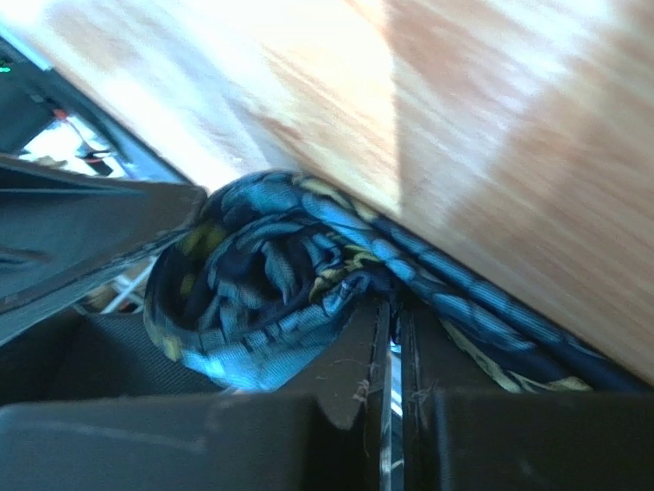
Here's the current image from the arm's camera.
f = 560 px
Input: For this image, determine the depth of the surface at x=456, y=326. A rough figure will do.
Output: 11 cm.
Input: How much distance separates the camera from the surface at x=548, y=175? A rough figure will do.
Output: 6 cm.
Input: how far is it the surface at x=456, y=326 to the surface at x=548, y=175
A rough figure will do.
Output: 6 cm.
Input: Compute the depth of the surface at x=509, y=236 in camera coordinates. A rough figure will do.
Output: 8 cm.
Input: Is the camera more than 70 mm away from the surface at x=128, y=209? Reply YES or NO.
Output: YES.
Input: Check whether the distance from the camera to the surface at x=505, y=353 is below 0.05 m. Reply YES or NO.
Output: NO.
